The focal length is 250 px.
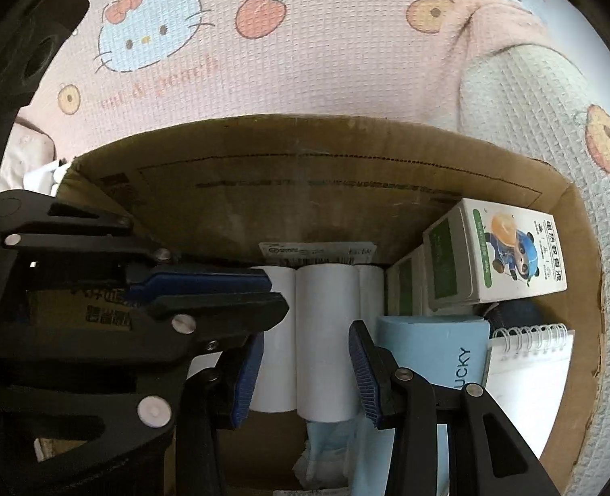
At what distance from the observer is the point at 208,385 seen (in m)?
0.065

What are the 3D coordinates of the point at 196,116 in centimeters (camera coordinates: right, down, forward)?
(-16.7, -20.5, 31.9)

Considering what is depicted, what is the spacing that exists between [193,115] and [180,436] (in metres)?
0.398

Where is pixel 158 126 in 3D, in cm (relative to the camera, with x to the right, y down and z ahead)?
(-23.6, -20.0, 31.5)

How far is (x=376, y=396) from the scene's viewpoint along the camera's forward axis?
0.221ft

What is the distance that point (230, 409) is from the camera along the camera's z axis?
0.063 metres

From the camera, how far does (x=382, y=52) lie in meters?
0.203

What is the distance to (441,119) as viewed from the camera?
9.33 inches

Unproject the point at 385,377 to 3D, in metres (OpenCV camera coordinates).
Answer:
(0.028, 0.044, 0.074)

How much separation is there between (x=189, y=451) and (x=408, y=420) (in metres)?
0.058

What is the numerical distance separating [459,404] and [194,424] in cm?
8.2

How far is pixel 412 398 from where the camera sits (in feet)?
0.194

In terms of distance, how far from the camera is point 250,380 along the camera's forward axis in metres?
0.084

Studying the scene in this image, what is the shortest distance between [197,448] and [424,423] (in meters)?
0.060

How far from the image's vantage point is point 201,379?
0.068m

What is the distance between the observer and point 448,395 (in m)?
0.062
